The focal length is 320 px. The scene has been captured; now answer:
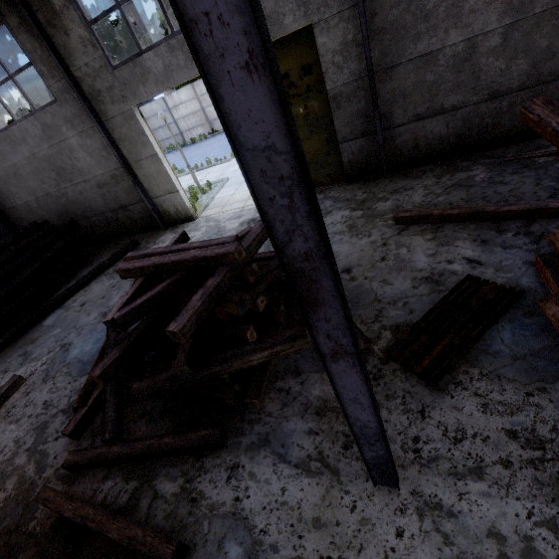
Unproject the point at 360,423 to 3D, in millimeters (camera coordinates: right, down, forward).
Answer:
(662, 1177, 2554)

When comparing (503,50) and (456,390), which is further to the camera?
(503,50)

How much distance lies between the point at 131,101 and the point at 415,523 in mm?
11496

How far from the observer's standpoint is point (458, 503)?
3.00 meters

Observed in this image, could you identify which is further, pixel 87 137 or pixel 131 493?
pixel 87 137

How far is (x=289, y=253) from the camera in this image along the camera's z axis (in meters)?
1.62

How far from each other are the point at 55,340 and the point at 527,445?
393 inches

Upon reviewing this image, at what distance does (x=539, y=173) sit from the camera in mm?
6744

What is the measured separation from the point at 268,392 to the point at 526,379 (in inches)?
129

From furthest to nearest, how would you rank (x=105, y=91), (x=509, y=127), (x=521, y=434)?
(x=105, y=91) → (x=509, y=127) → (x=521, y=434)

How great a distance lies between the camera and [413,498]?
10.3 feet

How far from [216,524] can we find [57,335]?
744cm

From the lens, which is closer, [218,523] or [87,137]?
[218,523]

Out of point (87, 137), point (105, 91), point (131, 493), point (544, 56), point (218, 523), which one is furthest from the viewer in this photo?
point (87, 137)

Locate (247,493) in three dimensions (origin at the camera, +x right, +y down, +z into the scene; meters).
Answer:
(-0.39, 2.58, 3.70)

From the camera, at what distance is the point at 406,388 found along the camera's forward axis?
408 centimetres

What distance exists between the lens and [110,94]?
9566mm

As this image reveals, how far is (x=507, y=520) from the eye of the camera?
279 centimetres

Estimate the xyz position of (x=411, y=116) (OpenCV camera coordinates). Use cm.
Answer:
(327, -402, 817)

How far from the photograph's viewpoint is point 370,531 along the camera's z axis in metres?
3.04

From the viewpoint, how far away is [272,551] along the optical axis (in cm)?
317

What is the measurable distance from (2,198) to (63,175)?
3986 mm

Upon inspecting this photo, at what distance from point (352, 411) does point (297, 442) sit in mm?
1888
